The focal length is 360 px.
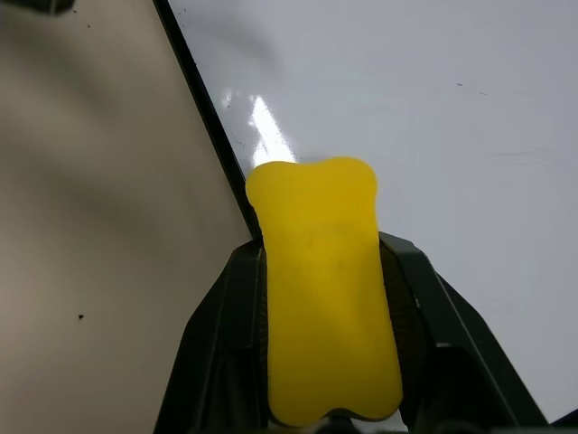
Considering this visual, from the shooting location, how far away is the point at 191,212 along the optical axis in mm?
109

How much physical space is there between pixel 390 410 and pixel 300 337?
2.2cm

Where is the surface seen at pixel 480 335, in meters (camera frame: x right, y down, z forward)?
(0.034, 0.021, 0.062)

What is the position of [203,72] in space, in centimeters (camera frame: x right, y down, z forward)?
(-2.7, -4.7, 11.7)

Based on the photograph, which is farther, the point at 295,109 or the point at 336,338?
the point at 295,109

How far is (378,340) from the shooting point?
0.240 feet

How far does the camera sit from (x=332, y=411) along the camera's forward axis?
68 mm

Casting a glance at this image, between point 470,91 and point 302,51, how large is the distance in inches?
2.57

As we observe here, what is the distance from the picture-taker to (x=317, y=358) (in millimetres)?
72

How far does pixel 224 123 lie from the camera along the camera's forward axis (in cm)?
11.5

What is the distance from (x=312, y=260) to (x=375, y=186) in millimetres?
28

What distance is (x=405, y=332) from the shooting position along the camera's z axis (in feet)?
0.224

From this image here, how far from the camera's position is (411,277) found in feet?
0.233

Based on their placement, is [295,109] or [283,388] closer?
[283,388]

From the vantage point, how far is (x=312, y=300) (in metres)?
0.078

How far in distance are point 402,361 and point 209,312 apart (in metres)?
0.039

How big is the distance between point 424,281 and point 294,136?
2.63 inches

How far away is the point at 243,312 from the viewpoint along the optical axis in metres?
0.064

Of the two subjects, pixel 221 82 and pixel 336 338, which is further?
pixel 221 82

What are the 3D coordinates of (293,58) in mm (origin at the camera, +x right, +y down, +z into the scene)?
(3, -55, 123)

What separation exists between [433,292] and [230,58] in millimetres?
97
